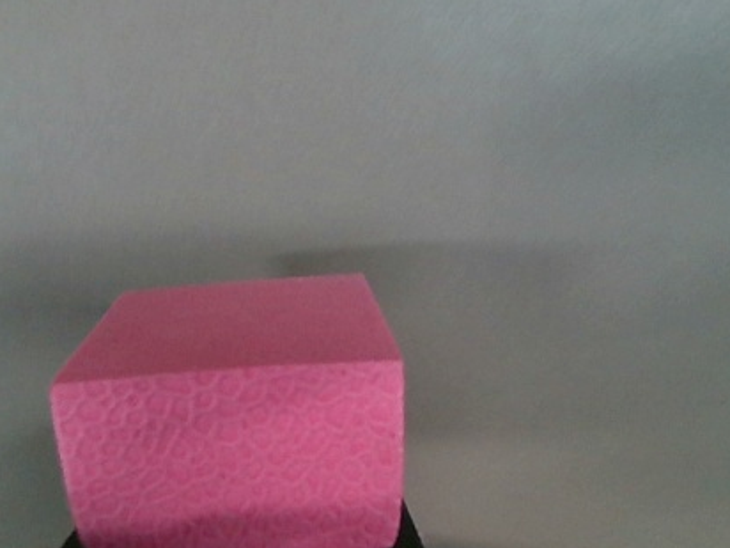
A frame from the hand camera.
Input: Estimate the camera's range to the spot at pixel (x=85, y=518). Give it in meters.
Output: About 0.113 meters from the camera.
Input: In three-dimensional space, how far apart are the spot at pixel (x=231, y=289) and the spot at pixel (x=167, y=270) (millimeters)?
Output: ~78 millimeters
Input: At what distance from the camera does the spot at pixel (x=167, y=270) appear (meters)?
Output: Maybe 0.225 meters.
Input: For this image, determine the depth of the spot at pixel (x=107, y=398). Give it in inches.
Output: It's about 4.2 inches away.
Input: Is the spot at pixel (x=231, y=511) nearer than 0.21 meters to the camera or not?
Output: yes
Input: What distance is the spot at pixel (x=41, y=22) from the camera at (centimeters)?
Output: About 20.7 centimeters.
